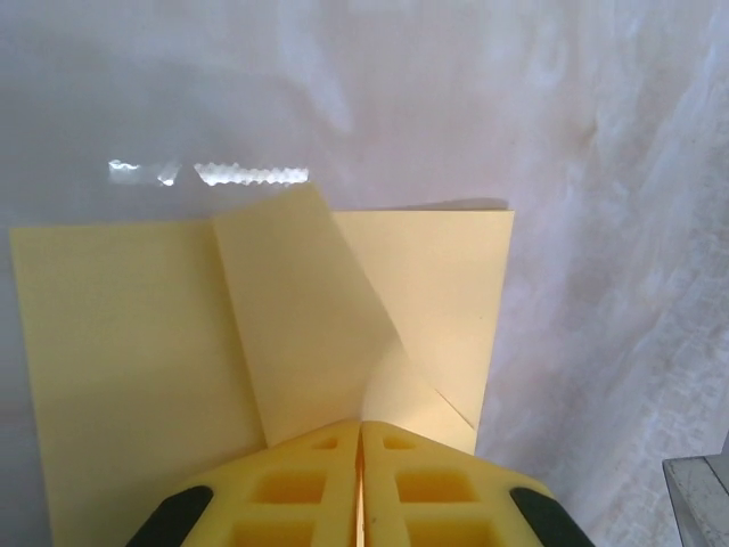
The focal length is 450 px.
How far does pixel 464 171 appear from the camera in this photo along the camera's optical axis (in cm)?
9.3

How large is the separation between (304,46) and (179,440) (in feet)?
0.202

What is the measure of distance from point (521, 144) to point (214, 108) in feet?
0.238

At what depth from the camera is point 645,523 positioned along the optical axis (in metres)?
0.297

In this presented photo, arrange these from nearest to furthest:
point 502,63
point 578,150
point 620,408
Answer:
point 502,63, point 578,150, point 620,408

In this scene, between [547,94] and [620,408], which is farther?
[620,408]

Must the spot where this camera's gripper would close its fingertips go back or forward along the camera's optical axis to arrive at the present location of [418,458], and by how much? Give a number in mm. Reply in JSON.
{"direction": "back", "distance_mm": 22}

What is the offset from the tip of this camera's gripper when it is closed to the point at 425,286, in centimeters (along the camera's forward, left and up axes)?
(0.1, -1.4, 3.2)

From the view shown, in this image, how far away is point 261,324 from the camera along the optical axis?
7.2cm

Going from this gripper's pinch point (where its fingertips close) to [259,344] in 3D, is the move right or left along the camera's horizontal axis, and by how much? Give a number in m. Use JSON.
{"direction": "left", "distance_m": 0.017}

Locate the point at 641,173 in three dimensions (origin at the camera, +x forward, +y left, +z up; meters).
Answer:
(0.150, -0.096, 0.035)

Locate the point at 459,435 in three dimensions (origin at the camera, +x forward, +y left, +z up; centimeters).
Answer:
(11.9, -2.7, -4.2)

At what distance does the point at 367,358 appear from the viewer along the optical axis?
8.9 centimetres

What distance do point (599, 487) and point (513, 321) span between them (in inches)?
5.70

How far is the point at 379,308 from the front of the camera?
0.088 m

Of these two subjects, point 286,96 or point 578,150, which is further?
point 578,150

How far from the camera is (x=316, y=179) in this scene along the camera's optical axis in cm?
7.1

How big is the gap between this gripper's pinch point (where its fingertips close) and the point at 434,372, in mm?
24

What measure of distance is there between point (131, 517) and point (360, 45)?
0.080 metres

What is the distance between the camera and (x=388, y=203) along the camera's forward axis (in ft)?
0.270

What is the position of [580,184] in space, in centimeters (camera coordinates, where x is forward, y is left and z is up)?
(12.6, -6.3, 2.6)

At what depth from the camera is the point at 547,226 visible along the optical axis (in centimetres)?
12.0

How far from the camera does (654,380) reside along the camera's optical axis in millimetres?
222

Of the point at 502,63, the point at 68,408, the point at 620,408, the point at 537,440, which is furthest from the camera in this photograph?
the point at 620,408

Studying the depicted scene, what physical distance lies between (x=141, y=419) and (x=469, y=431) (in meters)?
0.087

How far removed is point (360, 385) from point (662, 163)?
0.467 ft

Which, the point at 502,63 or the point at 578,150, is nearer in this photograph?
the point at 502,63
